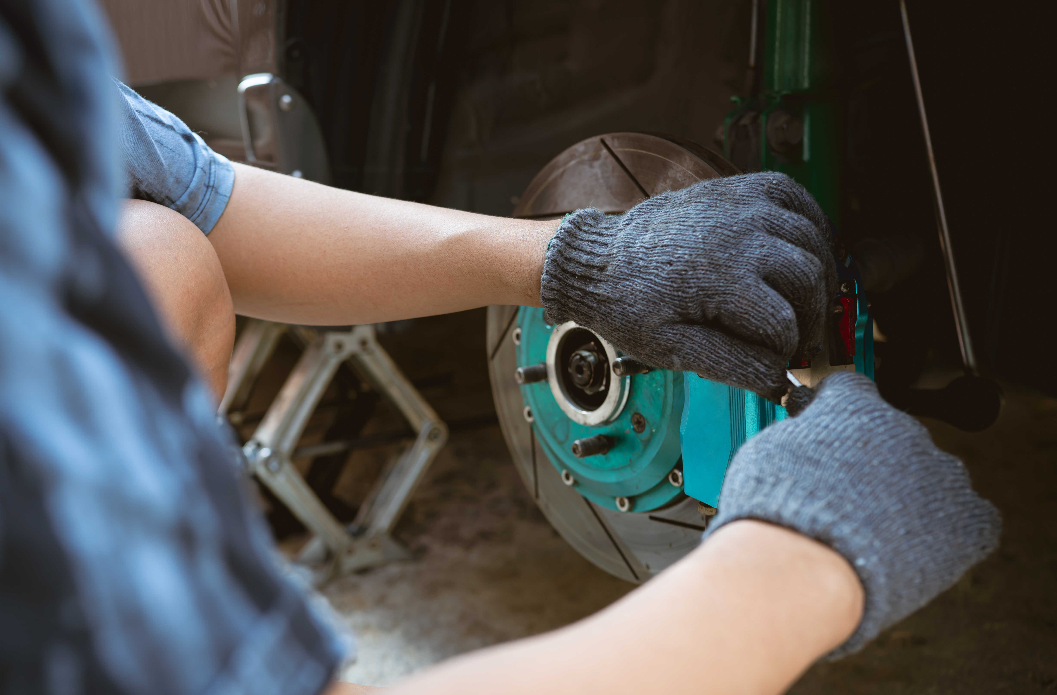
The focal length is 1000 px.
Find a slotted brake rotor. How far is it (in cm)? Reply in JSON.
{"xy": [586, 383], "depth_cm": 76.1}
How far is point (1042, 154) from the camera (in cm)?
68.3
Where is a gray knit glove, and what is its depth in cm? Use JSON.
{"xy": [701, 278], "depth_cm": 58.3}
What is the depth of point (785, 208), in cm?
60.5
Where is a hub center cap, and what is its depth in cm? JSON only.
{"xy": [584, 375], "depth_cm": 75.7}
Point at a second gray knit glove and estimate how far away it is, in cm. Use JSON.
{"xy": [866, 499], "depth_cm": 45.5}
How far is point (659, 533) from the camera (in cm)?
76.7
